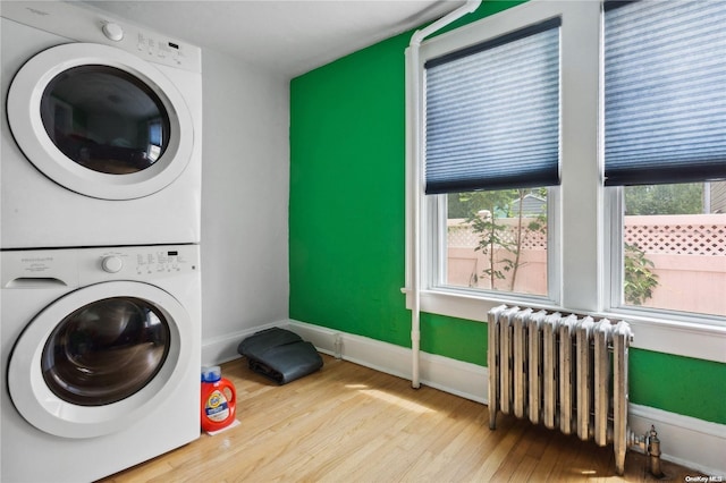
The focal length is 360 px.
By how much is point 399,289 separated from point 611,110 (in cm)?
145

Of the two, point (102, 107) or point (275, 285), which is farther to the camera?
point (275, 285)

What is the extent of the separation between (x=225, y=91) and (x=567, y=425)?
9.39 ft

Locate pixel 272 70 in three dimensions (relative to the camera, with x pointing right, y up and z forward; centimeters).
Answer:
(-72, 136, 288)

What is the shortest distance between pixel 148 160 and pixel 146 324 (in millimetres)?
672

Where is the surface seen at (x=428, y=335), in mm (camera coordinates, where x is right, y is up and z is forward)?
(401, -575, 2223)

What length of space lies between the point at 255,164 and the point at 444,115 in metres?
1.49

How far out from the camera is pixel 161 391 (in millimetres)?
1462

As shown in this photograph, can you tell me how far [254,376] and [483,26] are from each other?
2.49 metres

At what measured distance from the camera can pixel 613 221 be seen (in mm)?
1685

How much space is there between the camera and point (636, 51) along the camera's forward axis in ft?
5.13

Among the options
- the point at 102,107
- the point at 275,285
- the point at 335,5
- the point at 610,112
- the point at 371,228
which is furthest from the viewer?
the point at 275,285

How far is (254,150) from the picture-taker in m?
2.81

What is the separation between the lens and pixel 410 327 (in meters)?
2.30

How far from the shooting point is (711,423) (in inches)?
56.4

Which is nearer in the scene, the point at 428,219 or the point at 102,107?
the point at 102,107

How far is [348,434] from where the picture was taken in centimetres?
169

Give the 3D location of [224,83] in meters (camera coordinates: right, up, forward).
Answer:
(-1.01, 1.15, 2.62)

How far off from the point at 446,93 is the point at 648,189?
1144 millimetres

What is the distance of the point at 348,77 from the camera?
2.61 meters

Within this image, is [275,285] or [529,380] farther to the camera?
[275,285]

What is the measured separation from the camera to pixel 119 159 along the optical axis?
1.41 m

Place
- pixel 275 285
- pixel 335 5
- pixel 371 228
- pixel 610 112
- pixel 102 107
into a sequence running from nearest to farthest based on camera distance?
1. pixel 102 107
2. pixel 610 112
3. pixel 335 5
4. pixel 371 228
5. pixel 275 285
